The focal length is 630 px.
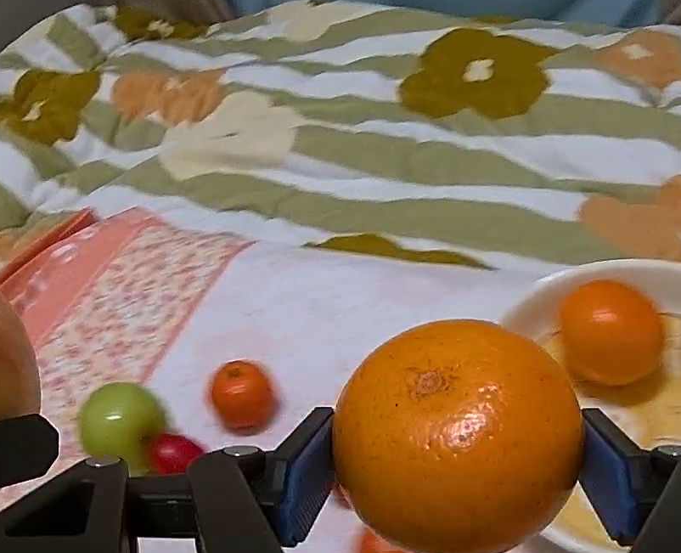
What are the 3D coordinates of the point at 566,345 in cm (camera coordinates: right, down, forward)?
(11.8, 3.7, 31.7)

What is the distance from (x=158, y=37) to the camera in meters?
1.459

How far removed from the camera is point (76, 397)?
0.398m

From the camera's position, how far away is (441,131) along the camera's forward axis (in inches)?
35.81

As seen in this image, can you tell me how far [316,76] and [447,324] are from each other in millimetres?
1049

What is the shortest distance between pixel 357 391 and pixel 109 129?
1.097 meters

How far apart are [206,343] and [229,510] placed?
34.2 centimetres

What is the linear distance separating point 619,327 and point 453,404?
0.714ft

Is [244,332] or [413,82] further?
[413,82]

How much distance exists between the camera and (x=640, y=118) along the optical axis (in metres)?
0.794

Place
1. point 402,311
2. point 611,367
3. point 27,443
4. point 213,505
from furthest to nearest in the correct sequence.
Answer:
1. point 402,311
2. point 611,367
3. point 27,443
4. point 213,505

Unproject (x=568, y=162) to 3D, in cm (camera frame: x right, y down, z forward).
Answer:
(30.2, -15.4, 80.1)

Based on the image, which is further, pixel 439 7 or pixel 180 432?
pixel 439 7

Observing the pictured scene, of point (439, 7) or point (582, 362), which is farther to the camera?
point (439, 7)

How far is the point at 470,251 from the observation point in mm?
716

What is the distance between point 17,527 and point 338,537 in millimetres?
244

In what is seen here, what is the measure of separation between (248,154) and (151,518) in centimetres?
89.3

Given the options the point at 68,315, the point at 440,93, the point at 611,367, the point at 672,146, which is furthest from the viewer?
the point at 440,93

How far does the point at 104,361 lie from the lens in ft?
1.375

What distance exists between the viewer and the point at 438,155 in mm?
862

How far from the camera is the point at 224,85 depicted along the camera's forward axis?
3.682 ft

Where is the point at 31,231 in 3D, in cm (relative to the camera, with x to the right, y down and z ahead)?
(-51.1, -7.1, 95.1)

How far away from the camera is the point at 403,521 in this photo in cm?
11.5
